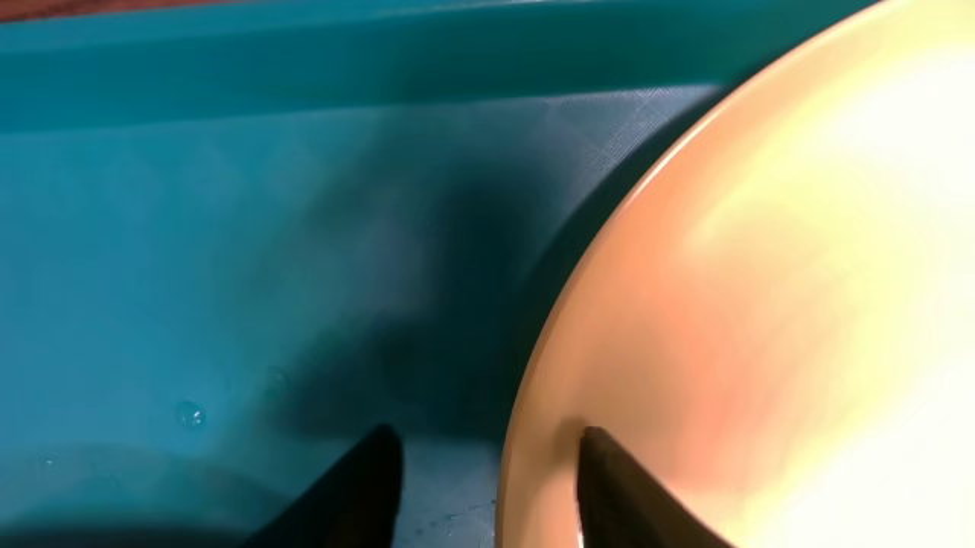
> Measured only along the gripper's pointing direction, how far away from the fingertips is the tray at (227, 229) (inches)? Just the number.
1.1
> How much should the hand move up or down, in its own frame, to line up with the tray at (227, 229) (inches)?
1.4 up
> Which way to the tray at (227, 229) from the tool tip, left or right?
left
